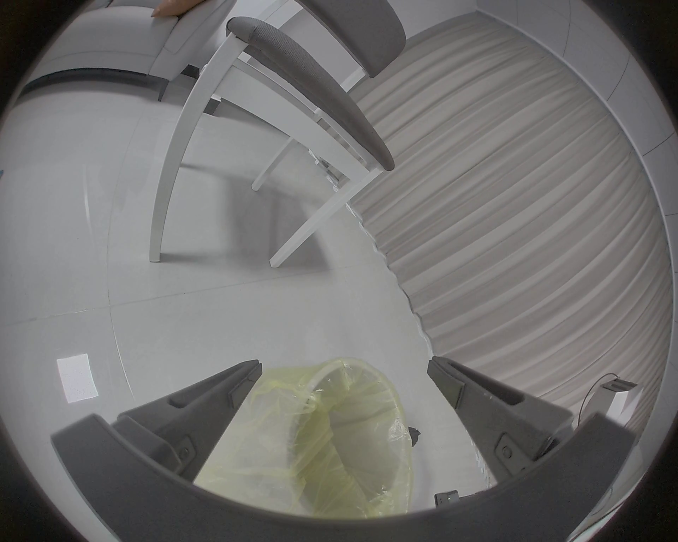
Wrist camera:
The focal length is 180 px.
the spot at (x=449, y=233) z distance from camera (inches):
46.3
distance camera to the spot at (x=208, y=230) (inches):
17.2
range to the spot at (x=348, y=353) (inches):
23.9
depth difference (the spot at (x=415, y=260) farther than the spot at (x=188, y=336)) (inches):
41.9
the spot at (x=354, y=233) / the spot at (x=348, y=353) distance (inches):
34.5
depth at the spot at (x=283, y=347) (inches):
17.5
